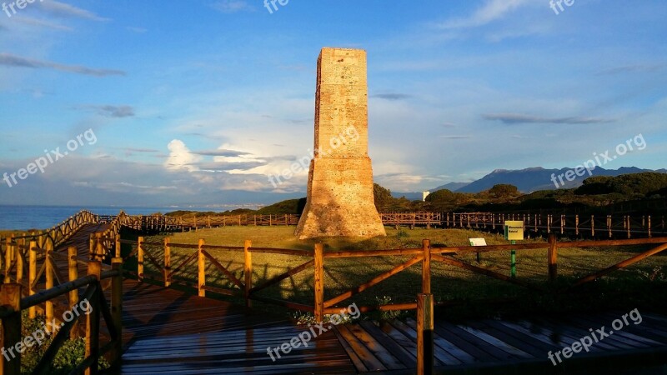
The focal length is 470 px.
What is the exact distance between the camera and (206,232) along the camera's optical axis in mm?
33000

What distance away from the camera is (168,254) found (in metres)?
9.94

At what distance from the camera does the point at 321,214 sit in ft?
76.6

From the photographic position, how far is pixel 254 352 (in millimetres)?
4949

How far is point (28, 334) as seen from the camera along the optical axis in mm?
8609

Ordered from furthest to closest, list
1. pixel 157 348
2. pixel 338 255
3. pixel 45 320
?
pixel 45 320, pixel 338 255, pixel 157 348

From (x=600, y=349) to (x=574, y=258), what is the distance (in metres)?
13.0

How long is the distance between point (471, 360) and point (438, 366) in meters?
0.39

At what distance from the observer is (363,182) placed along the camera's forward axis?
77.7 feet

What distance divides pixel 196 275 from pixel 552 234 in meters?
11.6

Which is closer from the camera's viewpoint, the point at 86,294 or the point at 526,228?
the point at 86,294

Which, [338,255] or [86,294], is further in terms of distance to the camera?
[338,255]

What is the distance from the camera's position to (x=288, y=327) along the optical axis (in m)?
6.05

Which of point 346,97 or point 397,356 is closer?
point 397,356

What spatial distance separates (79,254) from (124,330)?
13.7 metres

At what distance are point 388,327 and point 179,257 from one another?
1504 centimetres

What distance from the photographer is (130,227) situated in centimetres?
3656

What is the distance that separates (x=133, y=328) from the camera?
6230 millimetres

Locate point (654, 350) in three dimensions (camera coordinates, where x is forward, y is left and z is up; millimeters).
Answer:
(4758, -3267, -1661)

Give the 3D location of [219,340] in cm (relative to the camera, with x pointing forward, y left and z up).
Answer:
(547, 133, -179)

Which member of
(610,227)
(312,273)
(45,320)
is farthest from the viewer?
(610,227)

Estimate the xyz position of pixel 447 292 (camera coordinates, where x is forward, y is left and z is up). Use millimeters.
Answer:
(10758, -2623, -2430)

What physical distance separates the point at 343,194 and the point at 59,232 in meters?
13.2
